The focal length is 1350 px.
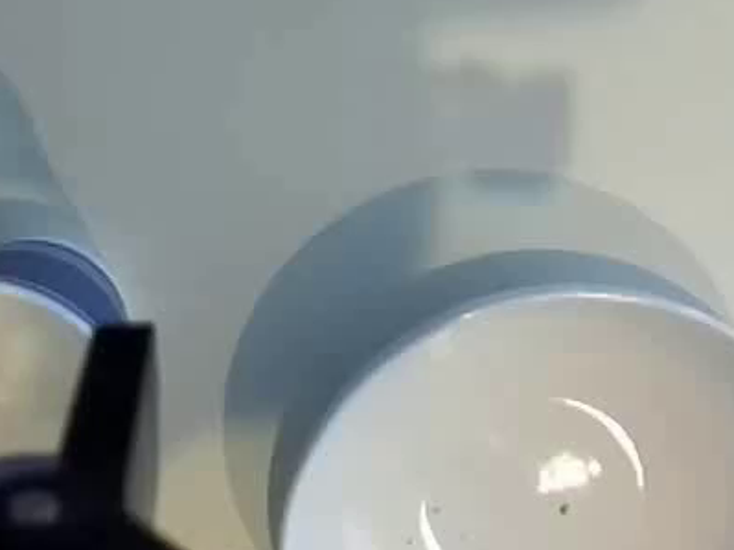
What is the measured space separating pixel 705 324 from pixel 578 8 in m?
0.110

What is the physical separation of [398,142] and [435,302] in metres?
0.057

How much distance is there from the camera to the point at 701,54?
1.481 feet

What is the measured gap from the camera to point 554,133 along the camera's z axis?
0.454 m

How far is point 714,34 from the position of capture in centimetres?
45.0

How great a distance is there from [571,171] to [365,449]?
0.380 feet

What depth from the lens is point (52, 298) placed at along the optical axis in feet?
1.117

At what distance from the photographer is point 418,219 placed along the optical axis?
0.457 meters

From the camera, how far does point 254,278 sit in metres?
0.457

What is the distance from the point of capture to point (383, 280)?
462mm

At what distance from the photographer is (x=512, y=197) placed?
459 mm

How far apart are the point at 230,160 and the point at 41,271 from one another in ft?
0.273

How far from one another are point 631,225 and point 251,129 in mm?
133

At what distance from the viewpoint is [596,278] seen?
45.7 centimetres

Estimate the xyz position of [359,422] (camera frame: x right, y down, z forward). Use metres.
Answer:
(-0.003, 0.047, 0.434)

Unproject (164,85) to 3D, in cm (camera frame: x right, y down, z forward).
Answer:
(-6.7, -6.2, 43.7)

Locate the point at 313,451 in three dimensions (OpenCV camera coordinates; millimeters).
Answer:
(-17, 54, 417)
